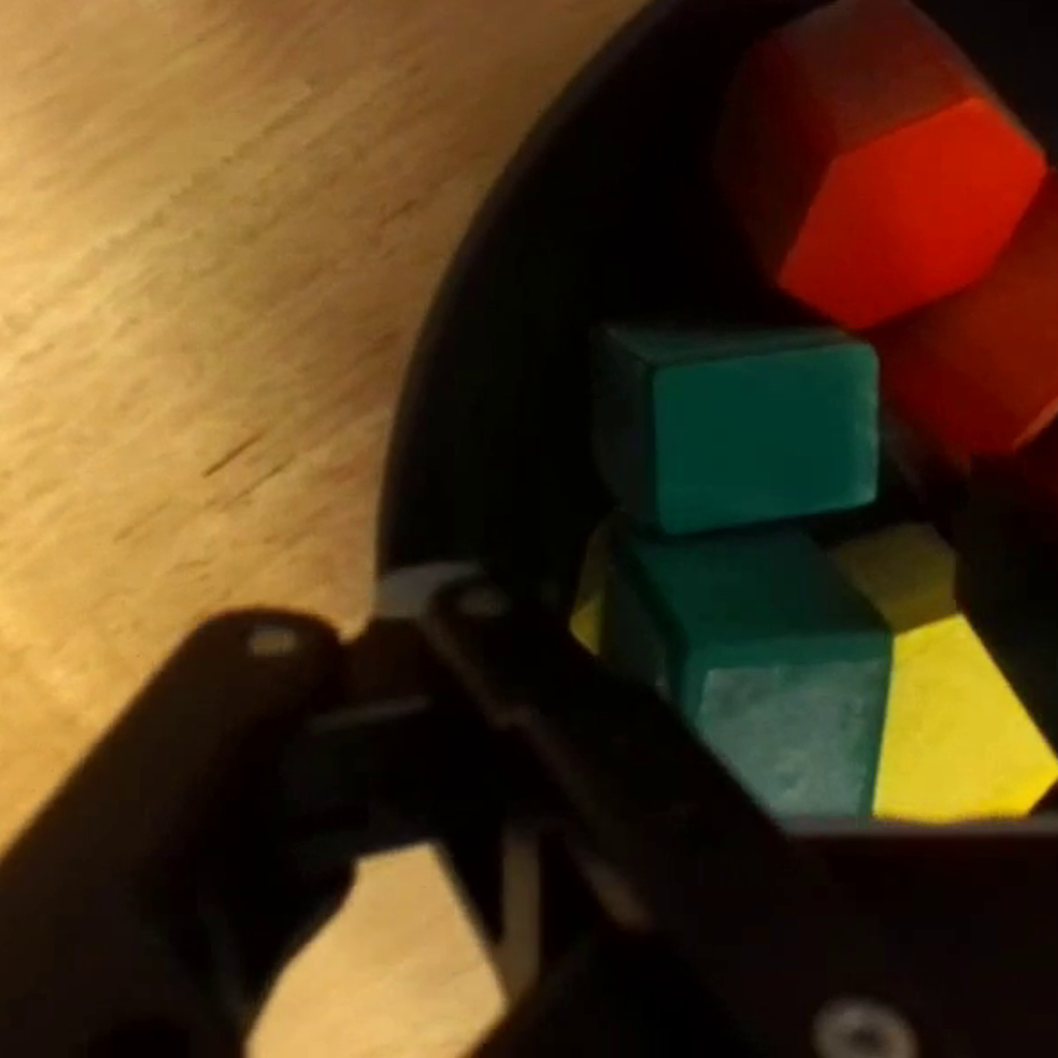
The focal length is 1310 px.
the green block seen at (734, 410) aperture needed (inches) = 1.0
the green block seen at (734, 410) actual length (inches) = 1.5
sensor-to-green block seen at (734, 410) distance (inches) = 6.7
